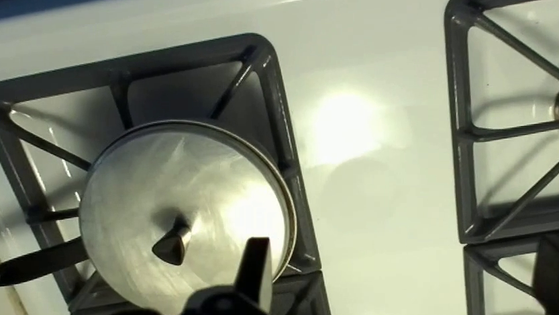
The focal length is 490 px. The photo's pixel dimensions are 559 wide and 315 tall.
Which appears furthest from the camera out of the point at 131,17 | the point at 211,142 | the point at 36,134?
the point at 36,134

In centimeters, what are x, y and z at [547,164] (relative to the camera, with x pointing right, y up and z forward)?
(25.3, -0.7, 45.0)

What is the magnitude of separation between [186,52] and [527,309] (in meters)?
0.425

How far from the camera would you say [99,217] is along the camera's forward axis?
37.0cm

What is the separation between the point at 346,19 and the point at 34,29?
255mm

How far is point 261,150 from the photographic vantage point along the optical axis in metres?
0.401

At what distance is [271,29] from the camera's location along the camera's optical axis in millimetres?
417

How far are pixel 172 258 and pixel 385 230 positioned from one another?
223 mm

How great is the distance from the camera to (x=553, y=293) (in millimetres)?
140

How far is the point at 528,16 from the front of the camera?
16.20 inches

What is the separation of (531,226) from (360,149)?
0.594 ft

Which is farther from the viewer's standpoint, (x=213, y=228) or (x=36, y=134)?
(x=36, y=134)

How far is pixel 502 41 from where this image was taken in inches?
15.27

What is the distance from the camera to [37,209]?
1.573ft

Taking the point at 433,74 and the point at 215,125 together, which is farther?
the point at 433,74

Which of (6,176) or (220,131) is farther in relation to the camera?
(6,176)

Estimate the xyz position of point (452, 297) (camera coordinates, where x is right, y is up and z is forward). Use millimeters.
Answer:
(180, -145, 493)

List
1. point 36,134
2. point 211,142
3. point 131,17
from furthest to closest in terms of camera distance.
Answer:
point 36,134 > point 131,17 > point 211,142

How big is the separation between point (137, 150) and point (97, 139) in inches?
5.24

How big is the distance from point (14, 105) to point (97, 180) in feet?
0.489

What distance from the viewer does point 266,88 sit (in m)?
0.431

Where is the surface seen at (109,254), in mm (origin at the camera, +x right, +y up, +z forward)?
(-127, -73, 376)

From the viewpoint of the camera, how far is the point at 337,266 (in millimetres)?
487
